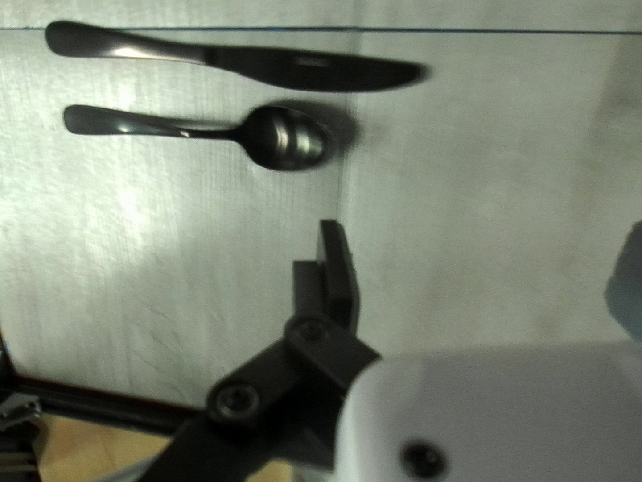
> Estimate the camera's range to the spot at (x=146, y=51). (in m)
roughly 0.292 meters
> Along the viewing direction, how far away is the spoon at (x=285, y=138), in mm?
roughly 288 millimeters
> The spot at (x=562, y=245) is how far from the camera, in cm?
roughly 29.8 centimeters
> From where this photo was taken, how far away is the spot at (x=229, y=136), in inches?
roughly 11.8 inches
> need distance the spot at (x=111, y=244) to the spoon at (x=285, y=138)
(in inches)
roughly 6.7 inches
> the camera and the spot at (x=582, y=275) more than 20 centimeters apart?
yes
